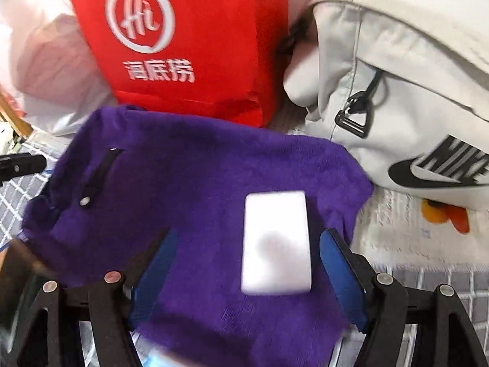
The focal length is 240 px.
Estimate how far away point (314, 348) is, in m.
0.12
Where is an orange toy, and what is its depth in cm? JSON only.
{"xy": [445, 215], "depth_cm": 19.7}
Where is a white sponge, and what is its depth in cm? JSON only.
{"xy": [277, 240], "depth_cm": 16.9}
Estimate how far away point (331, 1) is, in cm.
14.2
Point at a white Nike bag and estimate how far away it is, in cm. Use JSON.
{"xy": [427, 107], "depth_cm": 14.2}
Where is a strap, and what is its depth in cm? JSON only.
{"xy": [97, 176], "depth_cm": 25.3}
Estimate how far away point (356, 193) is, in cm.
18.4
